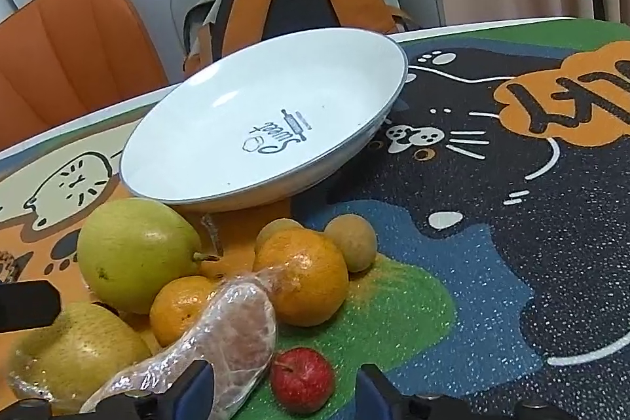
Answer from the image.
1. Planning a pinch grasp on the small red fruit: how wide is it (centimetres)? Number only.
2.6
